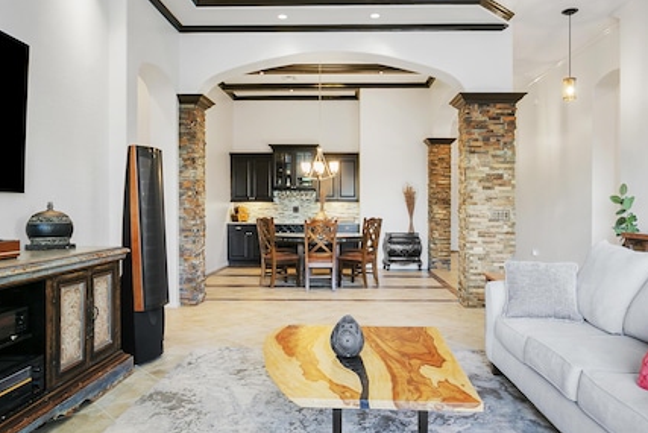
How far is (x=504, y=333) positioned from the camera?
2.89 metres

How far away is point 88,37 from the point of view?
3.98m

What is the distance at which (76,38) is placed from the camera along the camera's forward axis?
378 centimetres

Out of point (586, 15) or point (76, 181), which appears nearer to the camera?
point (76, 181)

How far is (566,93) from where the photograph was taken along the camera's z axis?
5769 mm

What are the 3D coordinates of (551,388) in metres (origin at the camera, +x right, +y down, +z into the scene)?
(1.07, 0.81, 2.26)

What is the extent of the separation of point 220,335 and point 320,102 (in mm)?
6490

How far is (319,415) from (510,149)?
438 cm

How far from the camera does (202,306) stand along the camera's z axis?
5736mm

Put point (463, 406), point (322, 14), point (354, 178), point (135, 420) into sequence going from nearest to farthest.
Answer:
point (463, 406), point (135, 420), point (322, 14), point (354, 178)

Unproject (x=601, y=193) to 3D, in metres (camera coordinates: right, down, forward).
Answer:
(3.62, -0.29, 6.38)

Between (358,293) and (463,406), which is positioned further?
(358,293)

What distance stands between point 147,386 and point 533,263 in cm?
256

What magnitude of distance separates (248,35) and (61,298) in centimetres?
419

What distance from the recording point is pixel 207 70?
5895 millimetres

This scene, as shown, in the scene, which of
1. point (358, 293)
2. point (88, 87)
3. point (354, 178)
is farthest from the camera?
point (354, 178)

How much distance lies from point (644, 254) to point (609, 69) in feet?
13.8

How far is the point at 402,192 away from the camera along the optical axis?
927 centimetres

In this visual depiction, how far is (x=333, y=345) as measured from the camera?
2125 mm

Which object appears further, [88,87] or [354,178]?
[354,178]

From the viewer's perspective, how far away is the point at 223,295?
640 centimetres

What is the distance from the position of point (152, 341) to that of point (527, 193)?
712cm

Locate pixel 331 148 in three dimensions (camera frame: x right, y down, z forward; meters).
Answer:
(0.16, -1.35, 9.87)
